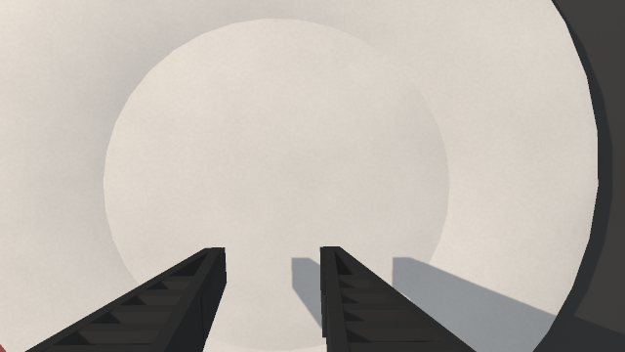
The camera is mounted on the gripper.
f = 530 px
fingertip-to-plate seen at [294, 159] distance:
4 centimetres
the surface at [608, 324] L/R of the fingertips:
right
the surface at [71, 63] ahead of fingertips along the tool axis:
2 centimetres
